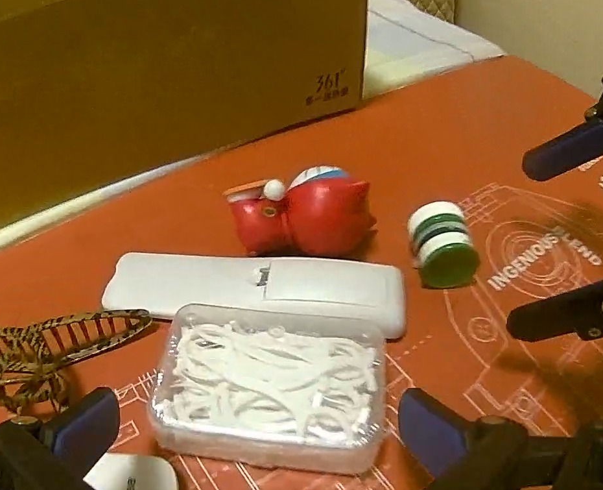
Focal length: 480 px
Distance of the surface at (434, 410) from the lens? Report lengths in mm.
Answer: ~117 millimetres
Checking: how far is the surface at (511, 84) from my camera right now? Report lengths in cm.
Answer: ~41.0 centimetres
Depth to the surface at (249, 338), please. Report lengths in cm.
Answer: ~18.1 centimetres
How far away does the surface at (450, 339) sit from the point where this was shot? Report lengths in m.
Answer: ~0.215 metres
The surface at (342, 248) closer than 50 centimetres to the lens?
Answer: yep
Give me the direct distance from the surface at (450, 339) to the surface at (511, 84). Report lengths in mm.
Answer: ~305 millimetres
